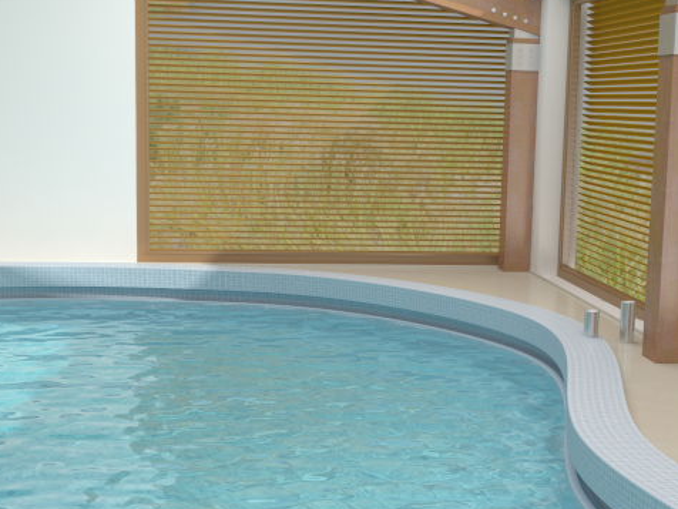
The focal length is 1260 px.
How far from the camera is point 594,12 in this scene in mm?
13416

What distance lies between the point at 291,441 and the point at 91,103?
271 inches

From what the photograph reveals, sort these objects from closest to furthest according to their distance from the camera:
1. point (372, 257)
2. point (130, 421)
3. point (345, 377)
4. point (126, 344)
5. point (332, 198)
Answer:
point (130, 421), point (345, 377), point (126, 344), point (372, 257), point (332, 198)

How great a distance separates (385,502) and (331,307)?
622 cm

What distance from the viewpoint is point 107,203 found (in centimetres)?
1375

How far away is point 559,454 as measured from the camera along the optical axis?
7516 mm

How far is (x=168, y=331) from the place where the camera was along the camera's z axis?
37.3ft

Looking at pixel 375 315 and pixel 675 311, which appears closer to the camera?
pixel 675 311

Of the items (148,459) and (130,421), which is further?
(130,421)

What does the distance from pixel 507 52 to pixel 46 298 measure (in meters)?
5.55

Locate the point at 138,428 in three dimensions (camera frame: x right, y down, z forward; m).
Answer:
(-1.25, 1.10, 8.00)

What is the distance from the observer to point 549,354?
32.4 ft

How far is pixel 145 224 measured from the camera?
45.9 feet

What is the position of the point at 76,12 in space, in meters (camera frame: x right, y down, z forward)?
(-2.72, -2.51, 13.49)

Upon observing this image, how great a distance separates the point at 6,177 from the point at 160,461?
7096 millimetres

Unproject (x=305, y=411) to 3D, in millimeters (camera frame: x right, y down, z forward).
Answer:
(-223, 1056, 8494)

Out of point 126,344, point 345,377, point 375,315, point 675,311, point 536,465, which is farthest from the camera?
point 375,315

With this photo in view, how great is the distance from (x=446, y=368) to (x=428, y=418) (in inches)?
64.5

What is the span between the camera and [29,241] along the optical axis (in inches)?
540

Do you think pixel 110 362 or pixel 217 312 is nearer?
pixel 110 362

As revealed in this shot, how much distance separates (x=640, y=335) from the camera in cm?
1010

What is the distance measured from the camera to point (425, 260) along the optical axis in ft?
46.9

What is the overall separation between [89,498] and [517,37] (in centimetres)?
855
